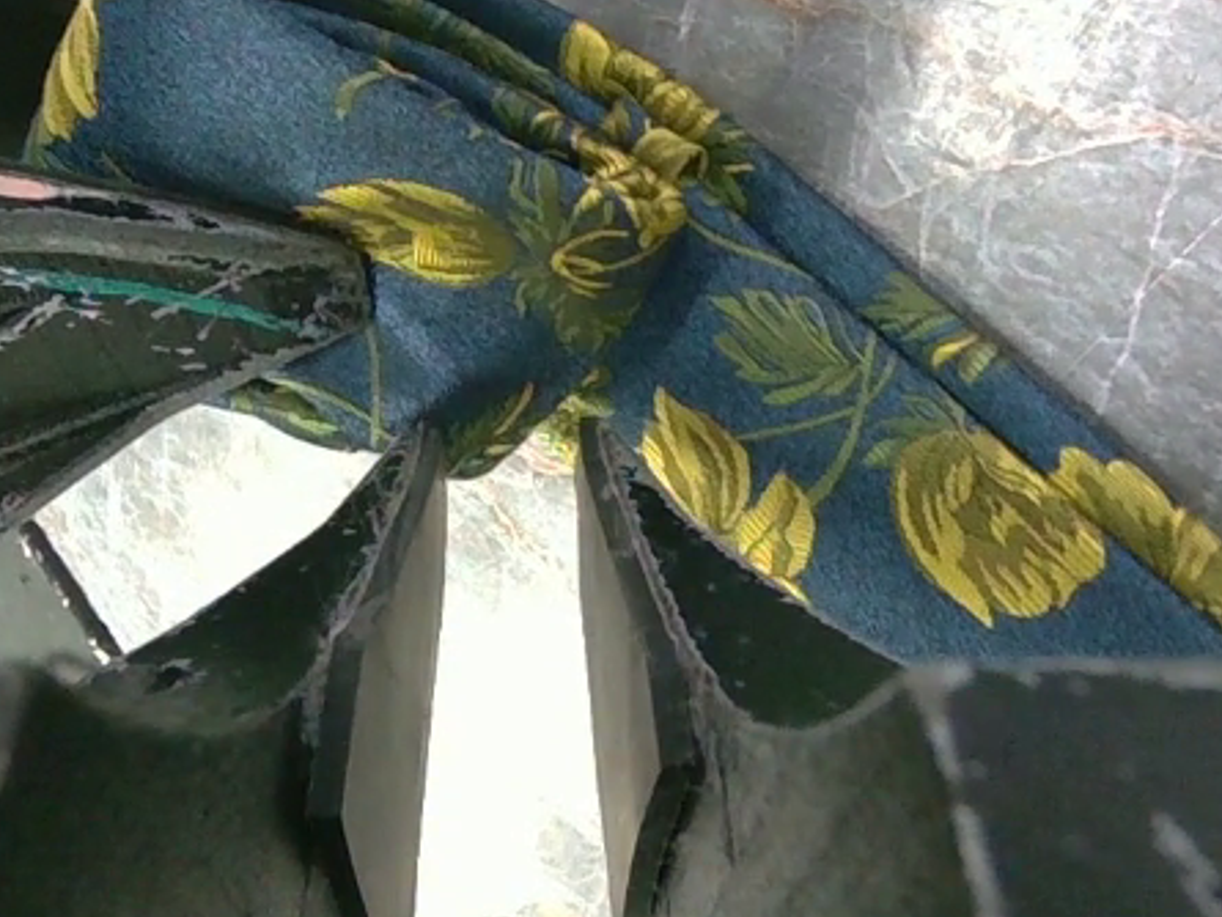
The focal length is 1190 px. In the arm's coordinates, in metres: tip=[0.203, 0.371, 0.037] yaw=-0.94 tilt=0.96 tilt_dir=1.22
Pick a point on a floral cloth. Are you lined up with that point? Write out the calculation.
Floral cloth: pixel (311, 75)
Where the gripper would land if lowered vertically: (511, 452)
Error right in the picture ≈ -0.006 m
Error up in the picture ≈ 0.046 m
Picture right, in the arm's axes = (cos(yaw), sin(yaw)) = (cos(-0.94), sin(-0.94)) = (0.590, -0.808)
Picture up, in the arm's axes = (-sin(yaw), cos(yaw)) = (0.808, 0.590)
Move = error right × picture right + error up × picture up = -0.006 × (0.590, -0.808) + 0.046 × (0.808, 0.590) = (0.034, 0.032) m
Target = tip + move = (0.203, 0.371) + (0.034, 0.032) = (0.237, 0.403) m
Distance to move = √(0.034² + 0.032²) = 0.047 m
Lined up (within 0.02 m)? 0.047 ≥ 0.02, so no
